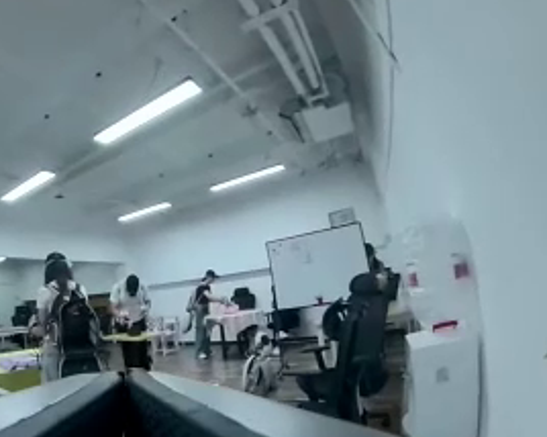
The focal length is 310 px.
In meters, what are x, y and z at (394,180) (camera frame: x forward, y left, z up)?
(3.385, -1.246, 0.371)

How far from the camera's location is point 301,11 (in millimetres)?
2861

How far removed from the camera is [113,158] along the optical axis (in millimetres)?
4362

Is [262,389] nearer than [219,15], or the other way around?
[219,15]

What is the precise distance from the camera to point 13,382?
1439 mm

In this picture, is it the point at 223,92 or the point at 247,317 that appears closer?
the point at 223,92

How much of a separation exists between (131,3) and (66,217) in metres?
4.134

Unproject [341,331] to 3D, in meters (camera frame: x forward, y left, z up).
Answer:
(1.498, -0.337, -0.512)

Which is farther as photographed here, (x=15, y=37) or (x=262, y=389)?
(x=262, y=389)

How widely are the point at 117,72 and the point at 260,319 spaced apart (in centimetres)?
448.4

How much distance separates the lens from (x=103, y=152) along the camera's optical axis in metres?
4.110

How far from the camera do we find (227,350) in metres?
5.446

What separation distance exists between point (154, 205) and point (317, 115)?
3.149 meters

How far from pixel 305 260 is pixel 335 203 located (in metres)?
1.821

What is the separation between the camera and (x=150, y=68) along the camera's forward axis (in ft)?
10.063

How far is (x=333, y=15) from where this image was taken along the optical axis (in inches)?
104.99

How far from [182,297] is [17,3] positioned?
189.53 inches

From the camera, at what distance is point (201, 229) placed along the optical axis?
17.767 ft

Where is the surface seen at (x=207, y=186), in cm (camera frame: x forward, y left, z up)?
(537.1, 111.5, 55.6)

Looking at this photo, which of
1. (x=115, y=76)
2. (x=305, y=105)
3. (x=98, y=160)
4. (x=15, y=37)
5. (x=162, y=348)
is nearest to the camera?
(x=15, y=37)

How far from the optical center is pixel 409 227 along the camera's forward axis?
1.504m

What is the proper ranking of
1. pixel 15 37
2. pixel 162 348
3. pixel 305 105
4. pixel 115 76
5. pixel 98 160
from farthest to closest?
1. pixel 162 348
2. pixel 98 160
3. pixel 305 105
4. pixel 115 76
5. pixel 15 37

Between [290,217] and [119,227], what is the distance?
3.286m
